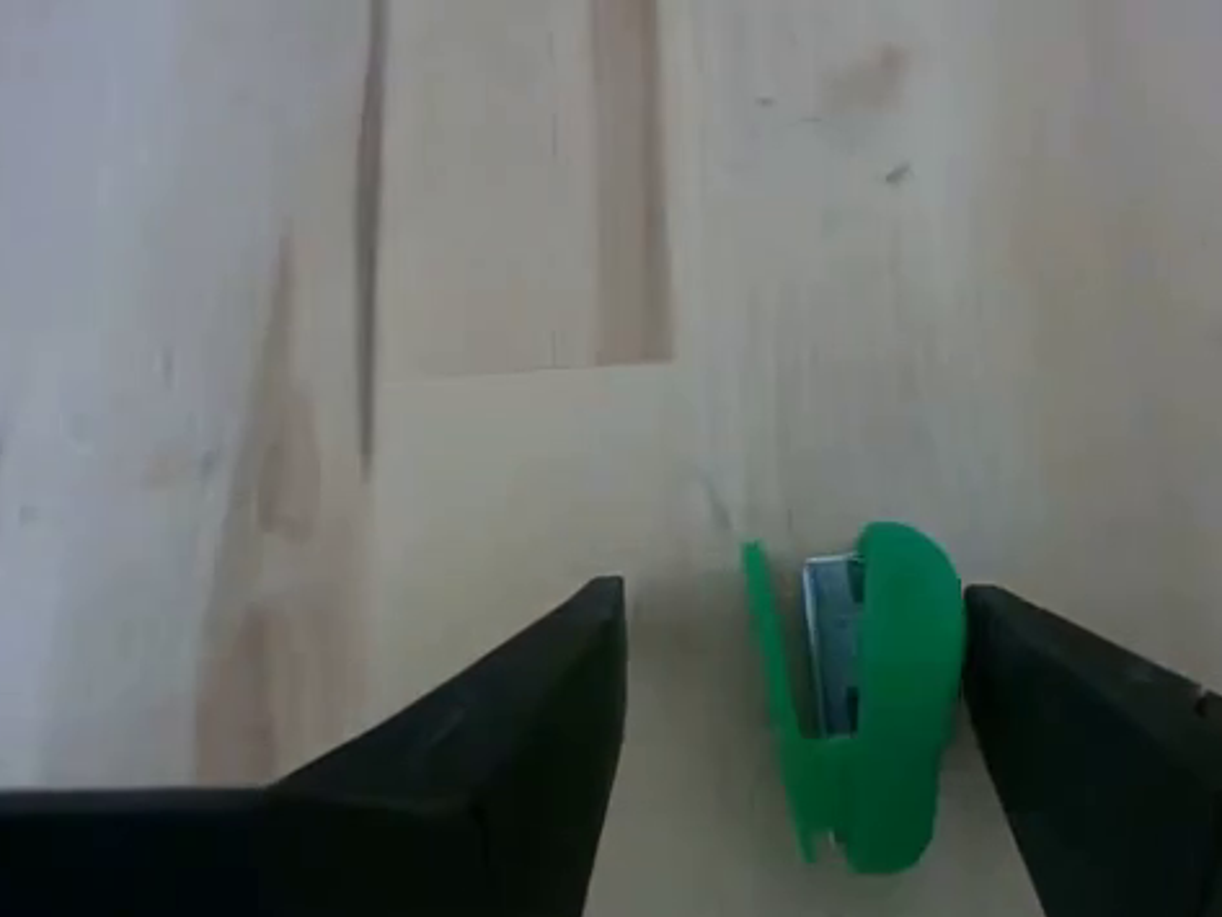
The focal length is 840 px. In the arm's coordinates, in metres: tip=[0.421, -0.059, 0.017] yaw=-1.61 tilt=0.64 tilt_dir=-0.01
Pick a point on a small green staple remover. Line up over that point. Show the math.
Small green staple remover: at (874, 688)
Going straight down, the gripper lands at: (797, 616)
Error right in the picture ≈ 0.007 m
Error up in the picture ≈ -0.010 m
Picture right, in the arm's axes = (cos(yaw), sin(yaw)) = (cos(-1.61), sin(-1.61)) = (-0.039, -0.999)
Picture up, in the arm's axes = (-sin(yaw), cos(yaw)) = (0.999, -0.039)
Move = error right · picture right + error up · picture up = 0.007 · (-0.039, -0.999) + (-0.010) · (0.999, -0.039) = (-0.010, -0.007) m
New position = tip + move = (0.421, -0.059) + (-0.010, -0.007) = (0.411, -0.066) m
Distance to move = √((-0.010)² + (-0.007)²) = 0.012 m
Lined up to begin with (within 0.02 m)? 0.012 < 0.02, so yes
